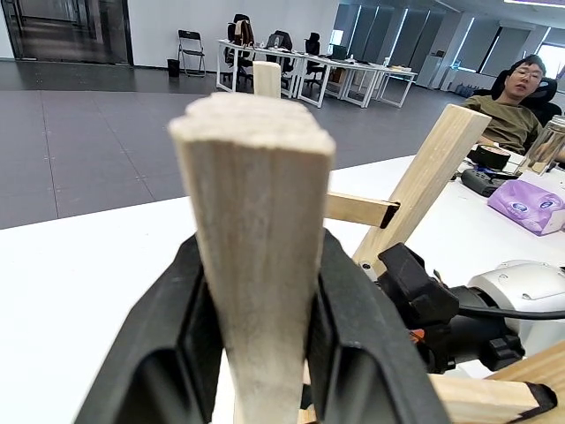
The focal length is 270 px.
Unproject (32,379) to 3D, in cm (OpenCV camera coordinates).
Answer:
(-20.2, 12.8, 21.4)

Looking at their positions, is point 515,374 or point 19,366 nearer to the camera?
point 515,374

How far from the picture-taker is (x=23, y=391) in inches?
8.07

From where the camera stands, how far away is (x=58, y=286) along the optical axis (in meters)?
0.289

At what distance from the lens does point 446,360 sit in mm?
194

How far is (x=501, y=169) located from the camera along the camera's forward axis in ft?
2.817

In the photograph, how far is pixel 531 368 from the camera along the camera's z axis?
144 mm

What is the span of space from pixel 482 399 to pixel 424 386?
127mm

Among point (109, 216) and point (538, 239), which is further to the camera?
point (538, 239)

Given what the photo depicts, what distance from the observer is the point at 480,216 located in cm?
62.5

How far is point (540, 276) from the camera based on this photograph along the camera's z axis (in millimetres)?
209

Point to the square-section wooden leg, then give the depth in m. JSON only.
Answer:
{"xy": [256, 222], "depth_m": 0.052}

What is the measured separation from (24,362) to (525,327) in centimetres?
39.8

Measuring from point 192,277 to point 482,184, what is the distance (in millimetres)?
890

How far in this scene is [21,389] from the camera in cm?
20.6

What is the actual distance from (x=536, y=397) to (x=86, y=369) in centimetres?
31.0

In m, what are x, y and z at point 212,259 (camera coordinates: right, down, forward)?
(-0.014, 0.008, 0.056)
